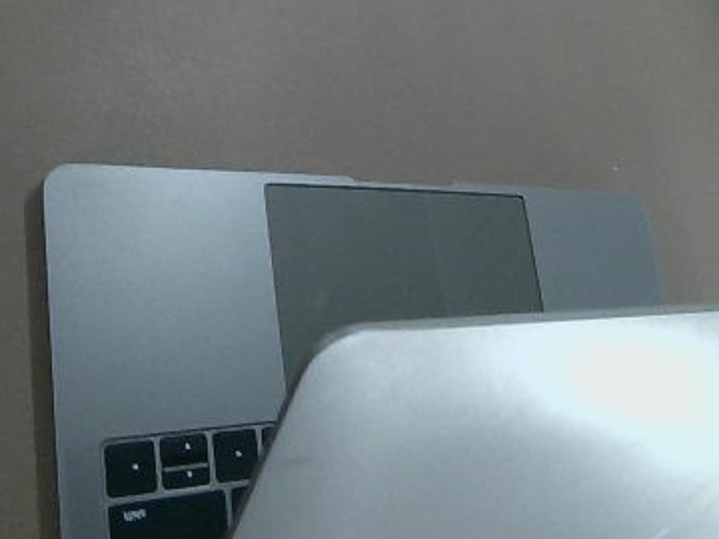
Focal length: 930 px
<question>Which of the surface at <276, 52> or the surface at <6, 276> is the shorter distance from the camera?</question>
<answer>surface at <6, 276></answer>
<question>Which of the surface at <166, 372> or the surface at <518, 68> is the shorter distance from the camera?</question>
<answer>surface at <166, 372></answer>
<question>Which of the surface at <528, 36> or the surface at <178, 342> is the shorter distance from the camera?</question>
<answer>surface at <178, 342></answer>
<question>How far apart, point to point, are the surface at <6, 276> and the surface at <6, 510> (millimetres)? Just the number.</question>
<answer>74</answer>
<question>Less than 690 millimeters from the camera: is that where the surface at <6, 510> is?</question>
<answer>Yep</answer>
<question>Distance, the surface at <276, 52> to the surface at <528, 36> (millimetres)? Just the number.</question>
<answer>152</answer>
